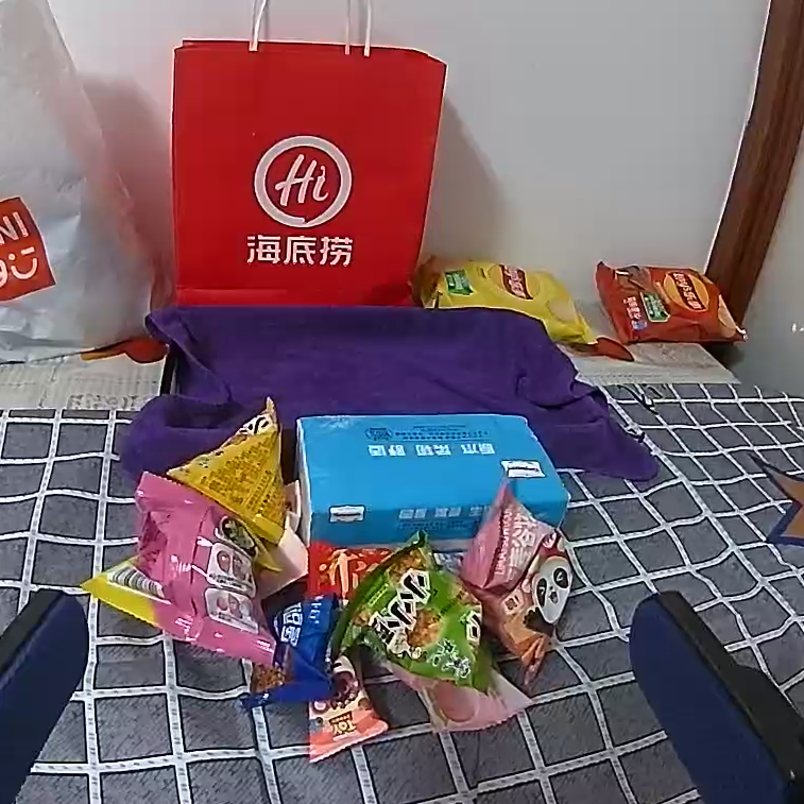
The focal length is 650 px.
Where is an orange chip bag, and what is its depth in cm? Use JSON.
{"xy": [651, 302], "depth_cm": 71.6}
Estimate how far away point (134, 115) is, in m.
0.56
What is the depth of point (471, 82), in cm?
61.0
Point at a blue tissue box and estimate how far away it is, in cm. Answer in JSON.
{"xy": [380, 479], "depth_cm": 36.7}
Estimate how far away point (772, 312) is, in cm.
72.8
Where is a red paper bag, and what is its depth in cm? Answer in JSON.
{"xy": [304, 153], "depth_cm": 52.9}
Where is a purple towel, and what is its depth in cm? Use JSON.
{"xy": [345, 359], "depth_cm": 58.6}
